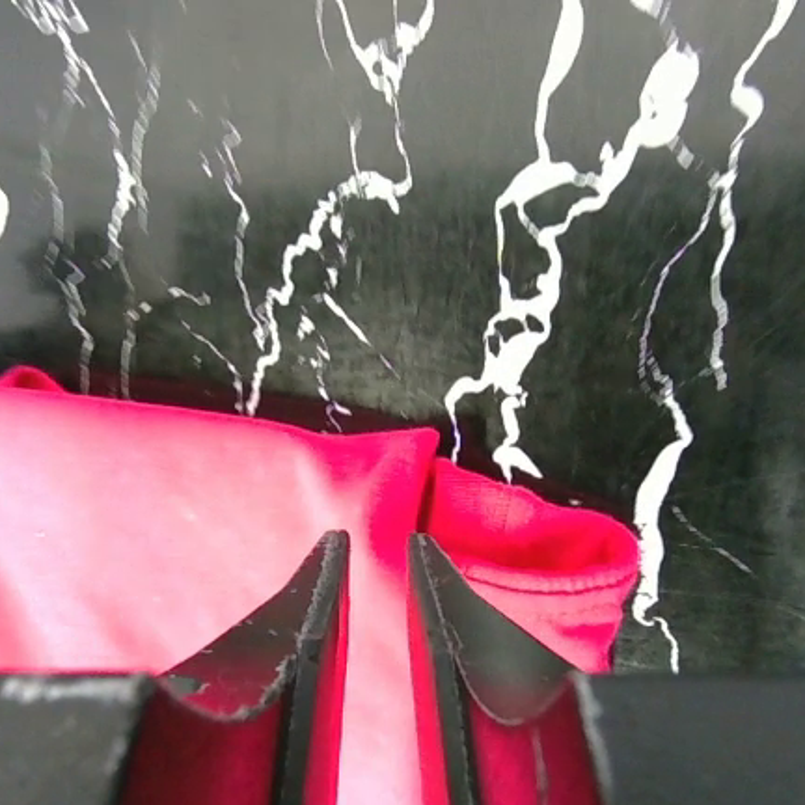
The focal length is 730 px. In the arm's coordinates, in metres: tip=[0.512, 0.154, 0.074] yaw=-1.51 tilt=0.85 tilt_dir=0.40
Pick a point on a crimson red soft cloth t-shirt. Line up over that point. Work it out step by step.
Crimson red soft cloth t-shirt: pixel (71, 532)
Where the gripper would land: (437, 515)
Error right in the image: about -0.107 m
Error up in the image: about -0.008 m
Image right, in the arm's axes = (cos(yaw), sin(yaw)) = (cos(-1.51), sin(-1.51)) = (0.061, -0.998)
Image up, in the arm's axes = (-sin(yaw), cos(yaw)) = (0.998, 0.061)
Move = error right * image right + error up * image up = -0.107 * (0.061, -0.998) + (-0.008) * (0.998, 0.061) = (-0.015, 0.106) m
Goal = tip + move = (0.512, 0.154) + (-0.015, 0.106) = (0.497, 0.260) m
Distance to move = sqrt((-0.015)^2 + 0.106^2) = 0.107 m
Lined up before moving (within 0.02 m)? 0.107 >= 0.02, so no
